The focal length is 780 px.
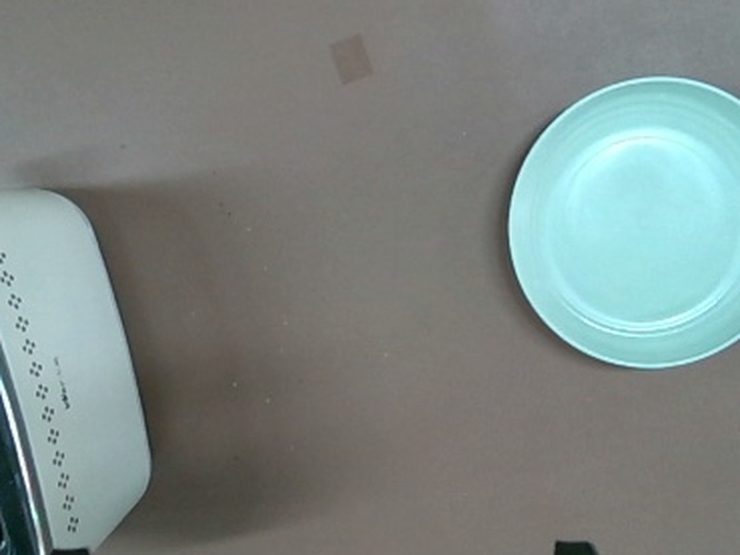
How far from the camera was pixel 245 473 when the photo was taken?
0.60 meters

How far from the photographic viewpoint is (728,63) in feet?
1.76

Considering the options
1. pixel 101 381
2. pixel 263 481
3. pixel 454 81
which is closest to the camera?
pixel 101 381

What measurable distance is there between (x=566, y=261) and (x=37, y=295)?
0.35 meters

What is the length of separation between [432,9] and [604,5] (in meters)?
0.12

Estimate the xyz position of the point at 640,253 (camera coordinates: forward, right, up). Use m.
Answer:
(0.549, 0.193, 0.017)

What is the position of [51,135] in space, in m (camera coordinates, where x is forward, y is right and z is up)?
(0.572, -0.235, 0.105)

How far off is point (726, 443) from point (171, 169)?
0.46 meters

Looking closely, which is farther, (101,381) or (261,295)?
(261,295)

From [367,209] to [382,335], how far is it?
0.307 feet

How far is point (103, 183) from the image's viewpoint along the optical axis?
574 millimetres

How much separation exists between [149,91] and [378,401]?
0.28 m

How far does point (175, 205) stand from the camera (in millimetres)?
573

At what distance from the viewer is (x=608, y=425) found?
0.57 meters

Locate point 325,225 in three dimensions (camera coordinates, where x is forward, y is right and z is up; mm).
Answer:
(568, -32, 38)

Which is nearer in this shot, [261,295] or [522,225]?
[522,225]

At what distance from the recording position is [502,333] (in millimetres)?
570

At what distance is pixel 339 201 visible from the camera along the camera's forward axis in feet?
1.85

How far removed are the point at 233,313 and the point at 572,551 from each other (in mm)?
461

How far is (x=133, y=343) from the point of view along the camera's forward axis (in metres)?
0.59

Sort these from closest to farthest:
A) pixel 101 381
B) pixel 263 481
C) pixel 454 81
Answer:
pixel 101 381 → pixel 454 81 → pixel 263 481

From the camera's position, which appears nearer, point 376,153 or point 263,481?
point 376,153

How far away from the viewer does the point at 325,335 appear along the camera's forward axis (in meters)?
0.58
